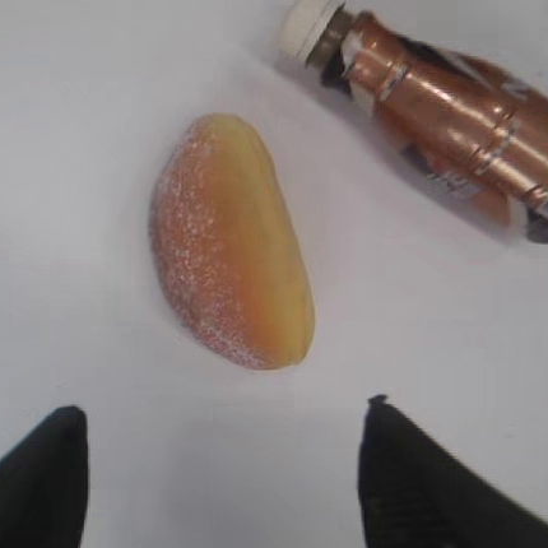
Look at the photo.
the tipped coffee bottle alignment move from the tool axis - 107 mm right and 42 mm up
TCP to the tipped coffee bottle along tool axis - 180 mm
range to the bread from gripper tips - 139 mm
